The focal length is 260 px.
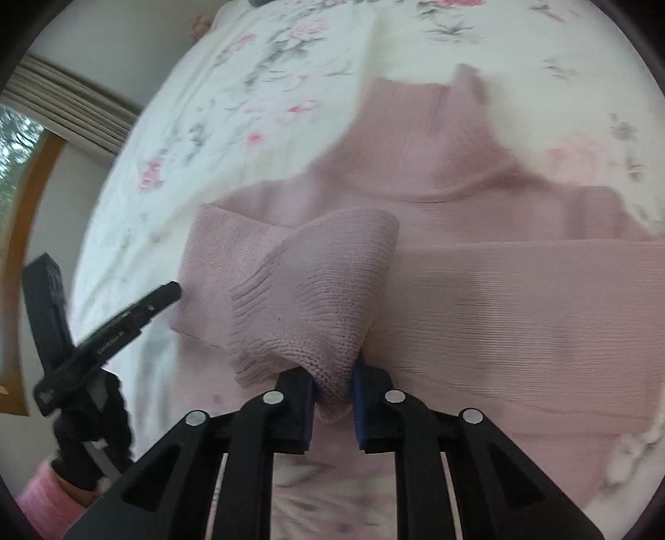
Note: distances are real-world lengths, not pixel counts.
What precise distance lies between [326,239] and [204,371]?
20.0 cm

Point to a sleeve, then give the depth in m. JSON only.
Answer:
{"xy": [316, 290], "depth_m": 0.114}

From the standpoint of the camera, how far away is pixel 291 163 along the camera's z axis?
0.782 feet

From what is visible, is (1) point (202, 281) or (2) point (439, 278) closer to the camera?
(2) point (439, 278)

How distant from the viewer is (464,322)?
0.456ft

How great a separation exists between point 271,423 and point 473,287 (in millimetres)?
137

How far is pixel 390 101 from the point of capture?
0.20 metres

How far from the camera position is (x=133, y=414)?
0.26 metres

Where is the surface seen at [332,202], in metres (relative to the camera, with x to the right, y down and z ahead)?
(0.000, -0.067, 0.208)

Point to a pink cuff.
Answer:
(46, 499)

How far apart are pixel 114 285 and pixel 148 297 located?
311mm

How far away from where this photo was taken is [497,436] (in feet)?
0.17

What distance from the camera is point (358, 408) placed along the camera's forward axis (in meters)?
0.07

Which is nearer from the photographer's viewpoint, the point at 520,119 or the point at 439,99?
the point at 520,119

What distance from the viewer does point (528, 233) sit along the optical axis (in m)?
0.13

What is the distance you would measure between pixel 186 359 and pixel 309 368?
0.21m

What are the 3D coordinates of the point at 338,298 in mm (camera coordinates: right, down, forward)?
(2, 7, 110)

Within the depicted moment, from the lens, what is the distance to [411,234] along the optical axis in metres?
0.17
